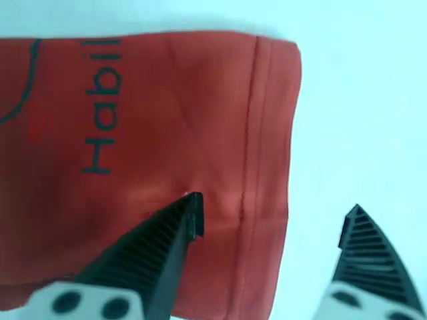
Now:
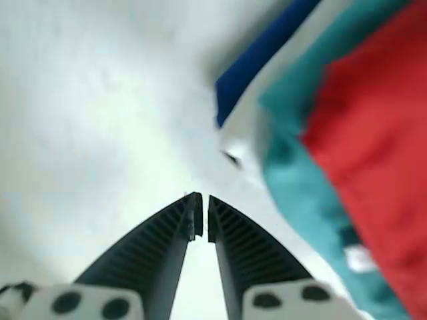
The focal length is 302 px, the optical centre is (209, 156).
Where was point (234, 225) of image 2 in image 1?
on the gripper
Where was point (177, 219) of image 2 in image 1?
on the gripper
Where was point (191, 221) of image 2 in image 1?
on the gripper
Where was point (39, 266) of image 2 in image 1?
out of view
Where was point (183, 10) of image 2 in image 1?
out of view
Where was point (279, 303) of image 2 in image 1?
on the gripper
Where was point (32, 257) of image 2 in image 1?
out of view
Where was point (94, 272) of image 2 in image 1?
on the gripper
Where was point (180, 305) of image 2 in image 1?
out of view
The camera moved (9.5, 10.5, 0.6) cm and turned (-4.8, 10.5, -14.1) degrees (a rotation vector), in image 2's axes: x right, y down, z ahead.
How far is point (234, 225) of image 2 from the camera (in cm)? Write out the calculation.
Same point in image 1: it moves with the camera, so can't triangulate
Estimated depth ≈ 11.1 cm
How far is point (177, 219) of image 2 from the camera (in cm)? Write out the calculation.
Same point in image 1: it moves with the camera, so can't triangulate
Estimated depth ≈ 11.5 cm
